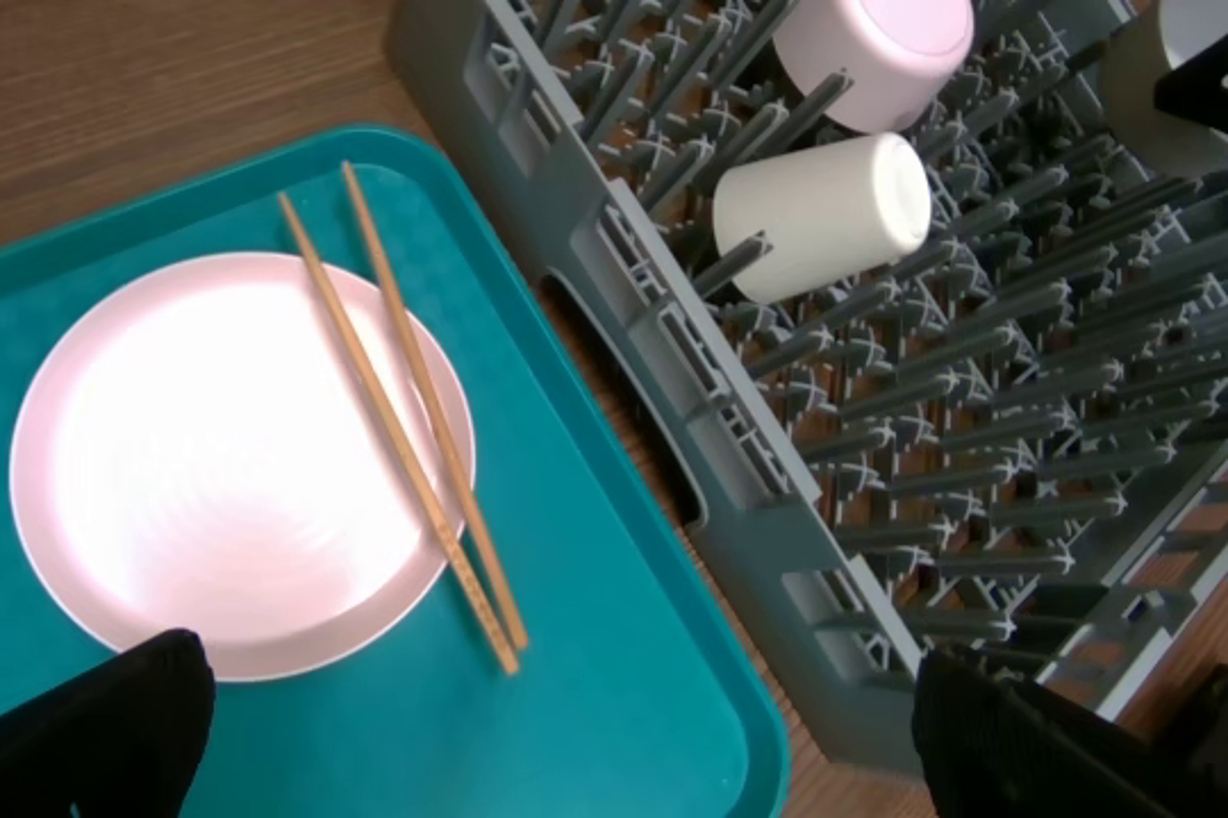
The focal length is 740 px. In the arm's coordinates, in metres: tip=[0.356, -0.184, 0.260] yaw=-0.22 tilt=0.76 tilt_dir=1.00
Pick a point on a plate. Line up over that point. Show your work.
Plate: at (217, 514)
Going straight down, the gripper lands at: (385, 618)
Offset right in the picture ≈ -0.074 m
Offset up in the picture ≈ 0.043 m
Picture right, in the arm's axes = (cos(yaw), sin(yaw)) = (cos(-0.22), sin(-0.22)) = (0.976, -0.218)
Picture up, in the arm's axes = (-sin(yaw), cos(yaw)) = (0.218, 0.976)
Move = offset right · picture right + offset up · picture up = -0.074 · (0.976, -0.218) + 0.043 · (0.218, 0.976) = (-0.063, 0.058) m
New position = tip + move = (0.356, -0.184) + (-0.063, 0.058) = (0.293, -0.126) m
Distance to move = √((-0.063)² + 0.058²) = 0.086 m
Lined up before the move (within 0.02 m)? 0.086 ≥ 0.02, so no
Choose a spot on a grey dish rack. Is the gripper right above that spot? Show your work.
Grey dish rack: at (976, 432)
Going straight down, the gripper lands at: (385, 618)
Offset right in the picture ≈ 0.331 m
Offset up in the picture ≈ 0.107 m
Picture right, in the arm's axes = (cos(yaw), sin(yaw)) = (cos(-0.22), sin(-0.22)) = (0.976, -0.218)
Picture up, in the arm's axes = (-sin(yaw), cos(yaw)) = (0.218, 0.976)
Move = offset right · picture right + offset up · picture up = 0.331 · (0.976, -0.218) + 0.107 · (0.218, 0.976) = (0.346, 0.032) m
New position = tip + move = (0.356, -0.184) + (0.346, 0.032) = (0.702, -0.152) m
Distance to move = √(0.346² + 0.032²) = 0.347 m
Lined up (within 0.02 m)? 0.347 ≥ 0.02, so no
